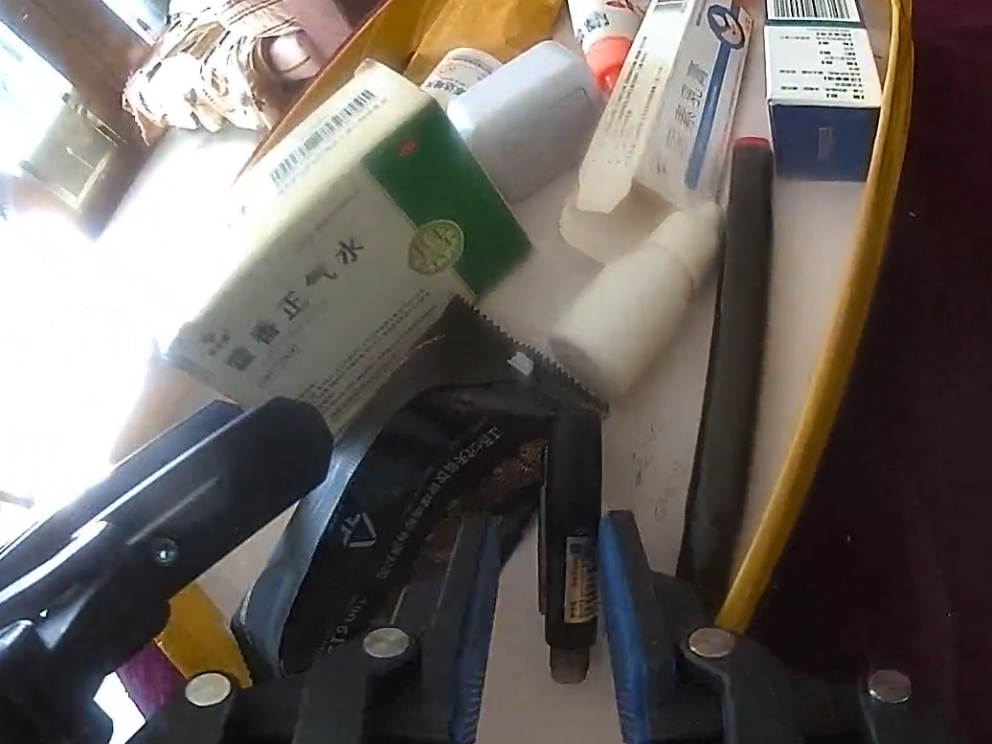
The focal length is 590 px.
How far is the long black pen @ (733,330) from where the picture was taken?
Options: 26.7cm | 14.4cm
14.4cm
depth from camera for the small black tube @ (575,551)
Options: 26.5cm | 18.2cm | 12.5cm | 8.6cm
12.5cm
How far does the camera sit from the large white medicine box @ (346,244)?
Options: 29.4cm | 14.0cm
14.0cm
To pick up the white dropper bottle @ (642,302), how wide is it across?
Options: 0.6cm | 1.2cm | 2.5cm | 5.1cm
2.5cm
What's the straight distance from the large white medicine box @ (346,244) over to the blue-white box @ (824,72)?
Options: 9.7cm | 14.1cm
14.1cm
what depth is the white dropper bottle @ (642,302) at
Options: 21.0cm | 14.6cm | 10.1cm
14.6cm
